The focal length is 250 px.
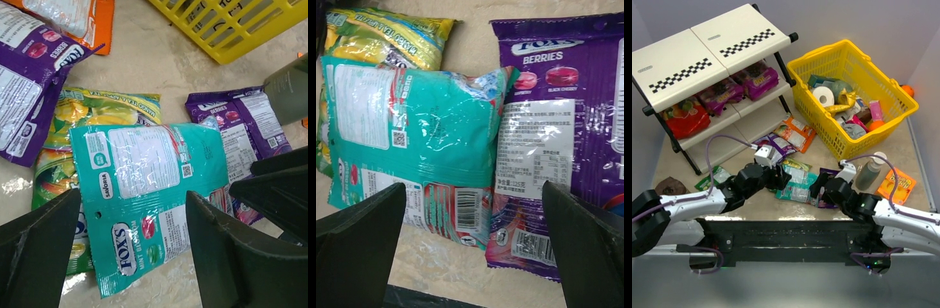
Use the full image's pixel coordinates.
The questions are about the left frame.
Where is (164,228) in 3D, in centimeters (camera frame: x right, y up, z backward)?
(0.9, -6.5, -21.8)

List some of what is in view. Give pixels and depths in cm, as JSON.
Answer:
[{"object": "teal bag", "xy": [141, 187], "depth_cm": 21.2}, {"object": "green-yellow bag", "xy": [97, 115], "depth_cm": 21.1}]

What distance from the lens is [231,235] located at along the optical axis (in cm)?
8.2

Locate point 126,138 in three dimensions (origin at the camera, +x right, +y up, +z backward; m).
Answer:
(-0.023, 0.013, -0.212)

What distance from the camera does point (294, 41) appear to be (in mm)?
466

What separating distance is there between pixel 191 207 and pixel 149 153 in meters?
0.095

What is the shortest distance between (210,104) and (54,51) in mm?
182

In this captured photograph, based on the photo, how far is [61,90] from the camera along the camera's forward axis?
0.193 meters

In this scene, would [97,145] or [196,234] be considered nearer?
[196,234]

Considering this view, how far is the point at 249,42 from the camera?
0.295 m

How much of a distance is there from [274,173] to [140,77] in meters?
0.176

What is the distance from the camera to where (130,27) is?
0.300m

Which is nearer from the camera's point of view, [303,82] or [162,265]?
[162,265]

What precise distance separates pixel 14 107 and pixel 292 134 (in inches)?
15.07

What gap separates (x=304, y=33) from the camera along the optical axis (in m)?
0.491

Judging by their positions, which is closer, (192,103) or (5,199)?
(5,199)

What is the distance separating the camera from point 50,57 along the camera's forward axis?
202 millimetres

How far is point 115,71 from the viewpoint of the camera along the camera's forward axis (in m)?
0.275
